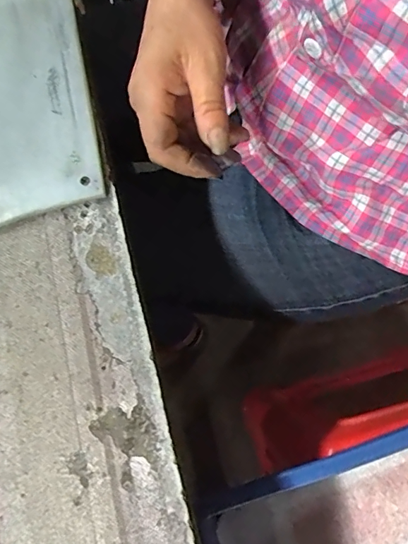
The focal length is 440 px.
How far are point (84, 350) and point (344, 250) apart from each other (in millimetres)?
226

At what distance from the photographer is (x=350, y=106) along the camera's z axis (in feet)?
1.027

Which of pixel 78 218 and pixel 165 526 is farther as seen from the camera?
pixel 78 218

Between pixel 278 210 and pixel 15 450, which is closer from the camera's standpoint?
pixel 15 450

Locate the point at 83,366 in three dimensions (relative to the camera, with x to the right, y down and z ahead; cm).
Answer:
(-7.2, 5.6, 27.7)

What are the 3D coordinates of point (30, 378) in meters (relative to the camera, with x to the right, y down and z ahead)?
(-0.103, 0.063, 0.279)

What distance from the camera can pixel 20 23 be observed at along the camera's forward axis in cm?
32.9

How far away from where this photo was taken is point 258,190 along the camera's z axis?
1.281 feet

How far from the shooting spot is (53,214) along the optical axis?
0.297 meters

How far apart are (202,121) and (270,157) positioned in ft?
0.440

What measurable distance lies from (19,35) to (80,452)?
0.294m

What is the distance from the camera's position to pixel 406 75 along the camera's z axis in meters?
0.218

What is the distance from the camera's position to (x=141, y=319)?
27.9cm

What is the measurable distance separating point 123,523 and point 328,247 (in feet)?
0.811

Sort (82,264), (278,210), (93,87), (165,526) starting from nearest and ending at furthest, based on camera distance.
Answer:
(165,526) < (82,264) < (93,87) < (278,210)

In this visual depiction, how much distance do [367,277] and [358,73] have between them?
19.5 cm

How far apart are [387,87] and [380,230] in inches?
5.96

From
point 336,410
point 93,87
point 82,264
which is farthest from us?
point 336,410

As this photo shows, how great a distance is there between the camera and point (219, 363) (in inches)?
33.23

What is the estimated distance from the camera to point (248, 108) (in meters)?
0.365

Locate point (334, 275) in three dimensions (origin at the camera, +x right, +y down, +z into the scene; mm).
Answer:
(118, 2, 387)

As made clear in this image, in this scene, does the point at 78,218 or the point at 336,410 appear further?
the point at 336,410

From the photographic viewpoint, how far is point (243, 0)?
369 millimetres
